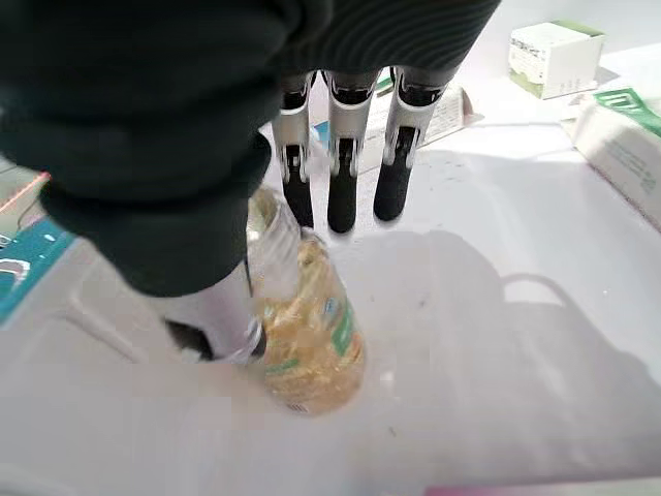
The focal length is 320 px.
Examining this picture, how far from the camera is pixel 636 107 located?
0.172 metres

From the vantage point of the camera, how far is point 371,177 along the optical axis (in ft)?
0.789

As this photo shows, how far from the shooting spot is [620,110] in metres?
0.172

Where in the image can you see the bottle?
[311, 342]
